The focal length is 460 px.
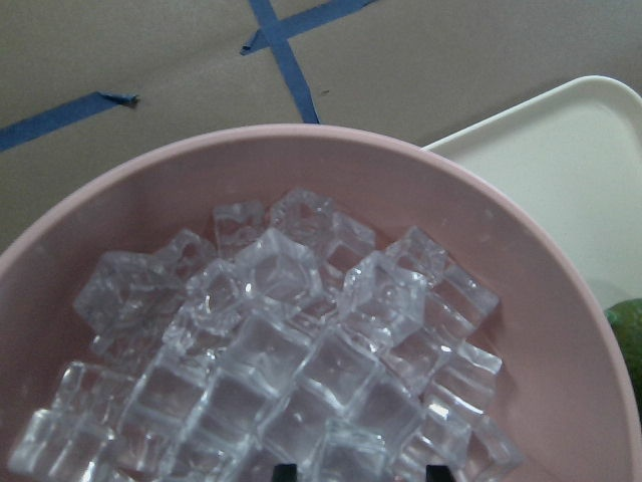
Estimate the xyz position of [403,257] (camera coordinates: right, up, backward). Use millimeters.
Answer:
(30, -7, -172)

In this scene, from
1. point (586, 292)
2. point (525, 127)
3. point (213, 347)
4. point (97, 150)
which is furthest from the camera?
point (525, 127)

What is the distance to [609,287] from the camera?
24.8cm

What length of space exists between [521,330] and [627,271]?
120 mm

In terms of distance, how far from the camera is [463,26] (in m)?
0.249

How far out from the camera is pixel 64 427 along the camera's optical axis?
0.496ft

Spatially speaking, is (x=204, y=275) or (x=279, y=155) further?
(x=204, y=275)

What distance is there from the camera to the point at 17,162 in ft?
0.701

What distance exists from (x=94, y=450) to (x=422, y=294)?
12.3 cm

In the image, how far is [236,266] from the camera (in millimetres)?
163

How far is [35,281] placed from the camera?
12.9 cm

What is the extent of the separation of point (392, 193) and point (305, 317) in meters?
0.053

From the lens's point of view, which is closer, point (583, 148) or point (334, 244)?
point (334, 244)

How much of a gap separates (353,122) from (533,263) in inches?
4.87

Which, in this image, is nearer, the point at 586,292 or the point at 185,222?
the point at 586,292

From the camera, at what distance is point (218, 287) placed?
0.163m

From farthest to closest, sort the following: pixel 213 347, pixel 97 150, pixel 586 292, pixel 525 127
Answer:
pixel 525 127
pixel 97 150
pixel 213 347
pixel 586 292

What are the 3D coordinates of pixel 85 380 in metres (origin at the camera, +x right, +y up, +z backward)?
(-0.082, -0.049, -0.160)

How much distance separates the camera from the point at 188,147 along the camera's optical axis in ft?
0.405

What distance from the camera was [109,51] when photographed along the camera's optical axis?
0.223m

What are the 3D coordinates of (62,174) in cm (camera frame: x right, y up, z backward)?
(-12.1, 3.0, -21.6)

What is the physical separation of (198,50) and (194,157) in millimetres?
125

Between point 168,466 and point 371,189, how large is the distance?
0.379 feet
